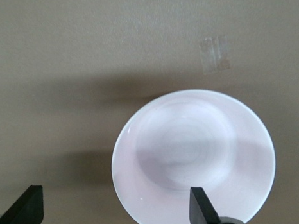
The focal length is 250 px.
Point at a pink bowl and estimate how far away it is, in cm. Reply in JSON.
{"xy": [182, 153], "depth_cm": 22.7}
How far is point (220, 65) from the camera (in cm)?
21.5
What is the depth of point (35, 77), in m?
0.221
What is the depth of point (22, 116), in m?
0.228
